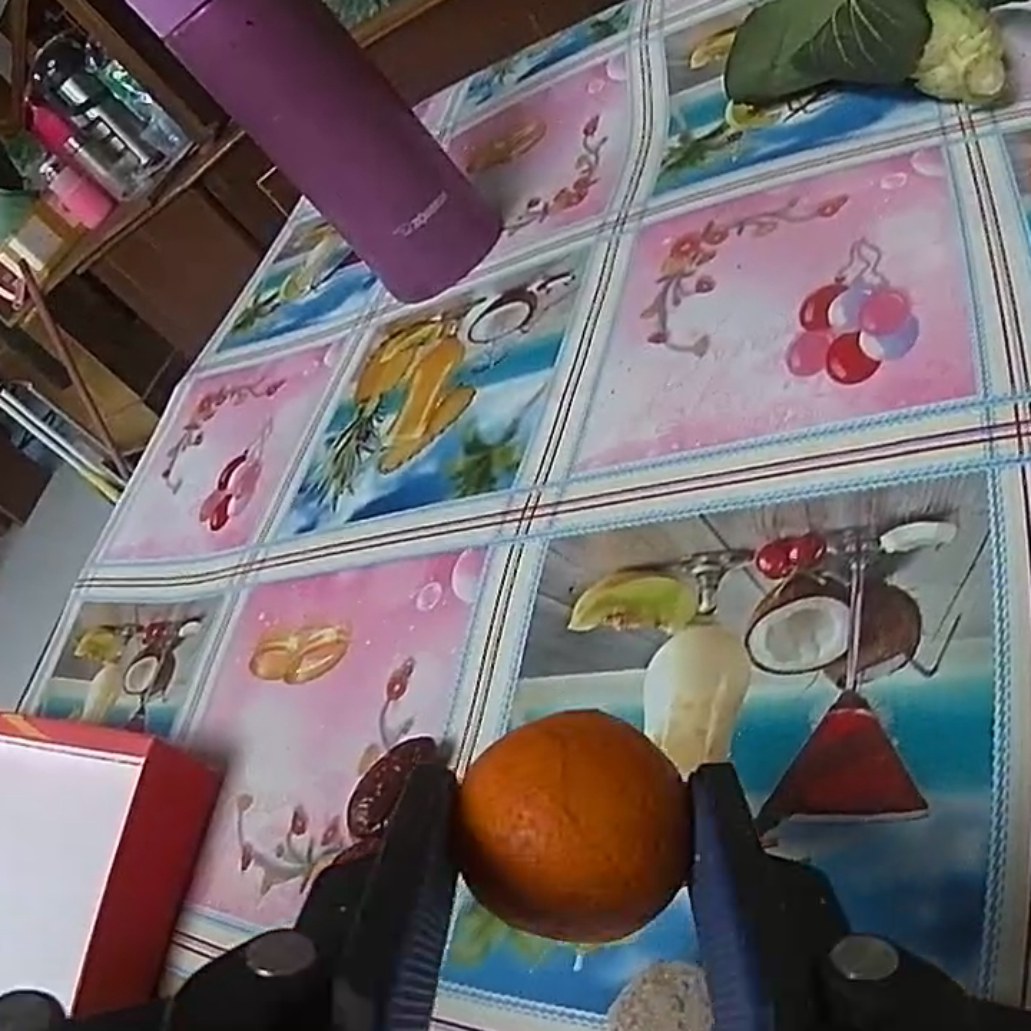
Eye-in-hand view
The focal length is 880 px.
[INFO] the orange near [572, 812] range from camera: 107 millimeters
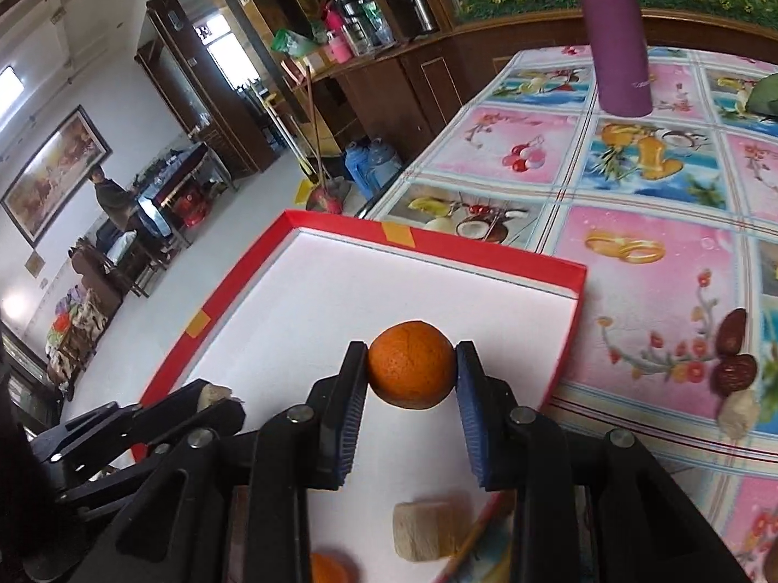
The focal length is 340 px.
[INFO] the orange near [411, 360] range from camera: 106 millimeters
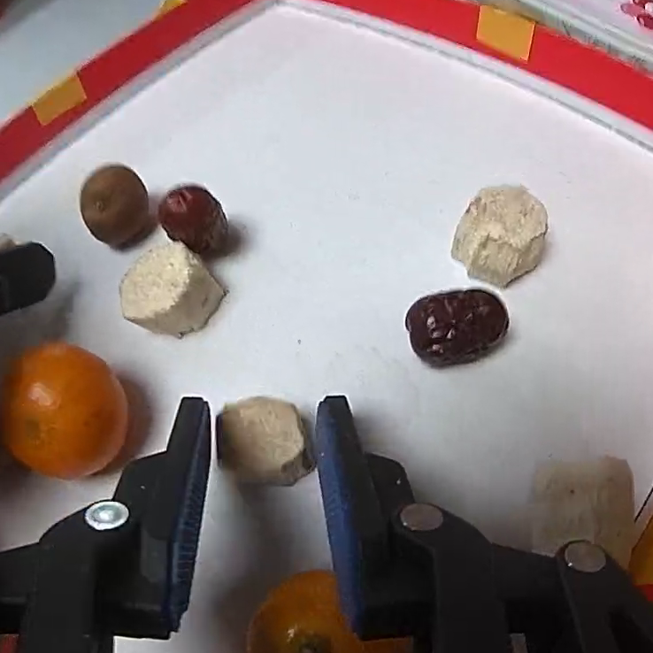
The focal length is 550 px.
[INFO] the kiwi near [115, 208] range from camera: 172 millimeters
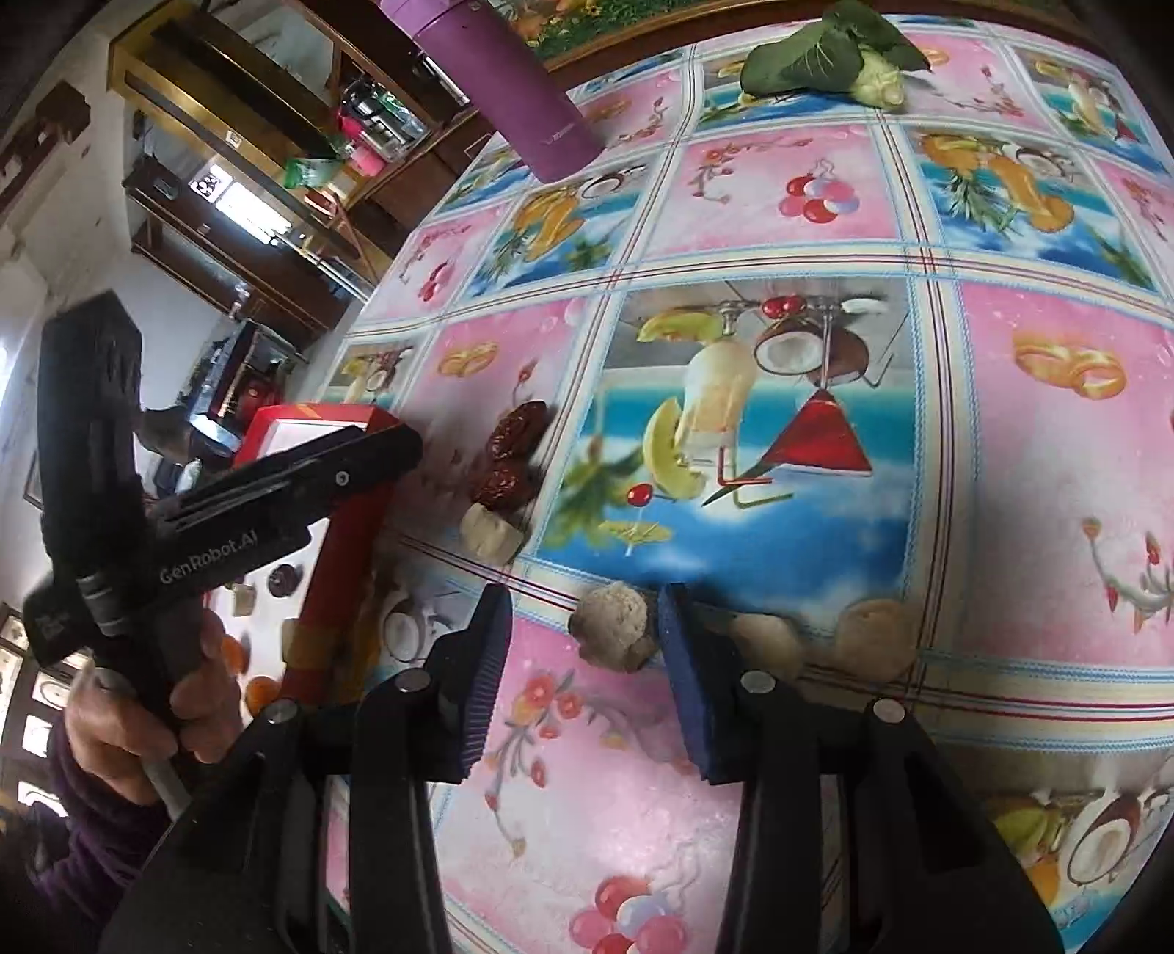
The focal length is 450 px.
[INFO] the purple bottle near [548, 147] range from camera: 278 millimeters
